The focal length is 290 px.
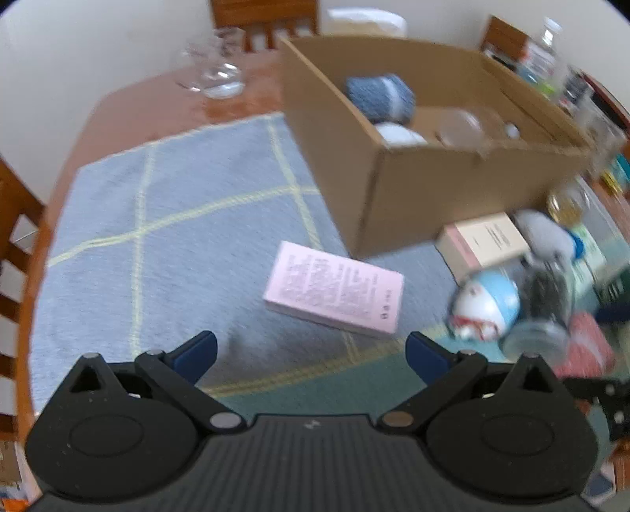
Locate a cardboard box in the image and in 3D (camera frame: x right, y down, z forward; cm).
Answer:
(453,185), at (8.7, -4.9, 16.0)

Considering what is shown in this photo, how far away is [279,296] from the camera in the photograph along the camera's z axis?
164 mm

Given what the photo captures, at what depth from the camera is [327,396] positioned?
168 mm

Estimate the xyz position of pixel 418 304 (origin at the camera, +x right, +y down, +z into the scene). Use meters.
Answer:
(0.078, 0.028, 0.201)

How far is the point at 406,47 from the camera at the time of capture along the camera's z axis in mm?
264

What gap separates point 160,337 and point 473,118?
36.1 cm

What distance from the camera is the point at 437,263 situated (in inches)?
8.59

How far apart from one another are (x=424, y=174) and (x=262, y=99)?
30.6cm

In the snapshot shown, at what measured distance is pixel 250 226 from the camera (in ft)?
0.754

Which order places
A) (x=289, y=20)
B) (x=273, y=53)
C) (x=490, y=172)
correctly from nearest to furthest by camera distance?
1. (x=490, y=172)
2. (x=273, y=53)
3. (x=289, y=20)

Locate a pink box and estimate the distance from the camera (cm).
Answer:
[335, 294], 16.7 cm

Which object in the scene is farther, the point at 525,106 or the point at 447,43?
the point at 447,43

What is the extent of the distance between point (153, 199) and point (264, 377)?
0.197m

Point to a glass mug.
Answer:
(215, 67)

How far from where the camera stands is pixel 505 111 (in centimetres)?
29.0

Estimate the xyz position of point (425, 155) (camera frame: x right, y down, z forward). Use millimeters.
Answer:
(58, -56, 133)

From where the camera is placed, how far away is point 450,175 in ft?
0.492

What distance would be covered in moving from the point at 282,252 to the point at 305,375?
0.254 feet

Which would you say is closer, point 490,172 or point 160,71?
point 490,172

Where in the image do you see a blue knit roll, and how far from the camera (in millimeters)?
[380,97], 283 millimeters

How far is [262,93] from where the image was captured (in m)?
0.367
